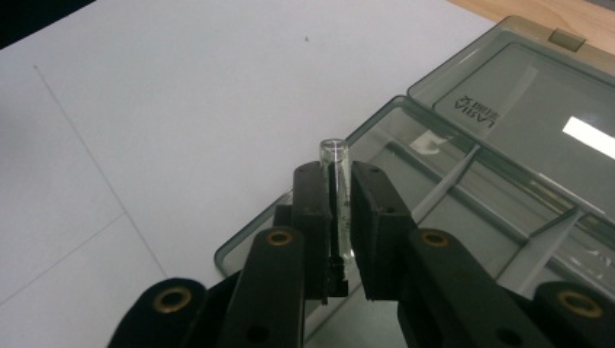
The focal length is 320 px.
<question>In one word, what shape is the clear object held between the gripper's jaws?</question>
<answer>Cylindrical</answer>
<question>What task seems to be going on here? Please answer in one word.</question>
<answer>Sorting</answer>
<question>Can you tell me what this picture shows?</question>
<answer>A black gripper holds a small clear tube above an open, see-through plastic box with dividers, which sits on a white surface.</answer>
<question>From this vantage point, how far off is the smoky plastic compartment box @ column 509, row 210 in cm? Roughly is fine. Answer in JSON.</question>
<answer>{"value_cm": 17}</answer>
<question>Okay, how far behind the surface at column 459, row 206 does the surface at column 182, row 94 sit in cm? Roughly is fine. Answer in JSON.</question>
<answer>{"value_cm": 7}</answer>
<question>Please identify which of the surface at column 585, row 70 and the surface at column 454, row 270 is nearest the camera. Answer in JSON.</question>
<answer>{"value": "surface at column 454, row 270"}</answer>
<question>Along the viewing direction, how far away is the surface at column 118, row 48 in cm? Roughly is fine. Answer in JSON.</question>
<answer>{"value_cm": 28}</answer>
